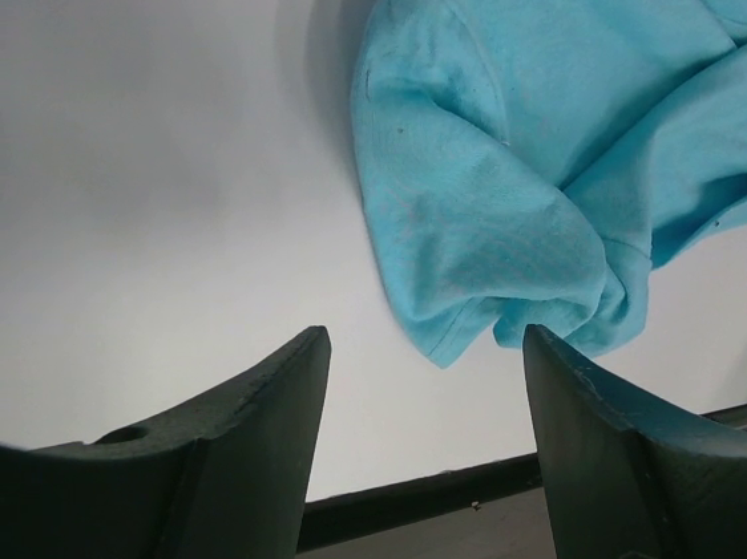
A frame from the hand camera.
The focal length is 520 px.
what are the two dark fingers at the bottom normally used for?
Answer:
gripping and picking things up
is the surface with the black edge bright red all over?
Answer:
no, that surface is white or pale grey, not red.
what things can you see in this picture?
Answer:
a crumpled blue piece of fabric on a white surface with a dark edge, plus two dark gripper fingers.
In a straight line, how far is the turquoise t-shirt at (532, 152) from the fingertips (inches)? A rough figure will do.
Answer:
4 inches
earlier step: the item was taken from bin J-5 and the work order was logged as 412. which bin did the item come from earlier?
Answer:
bin J-5
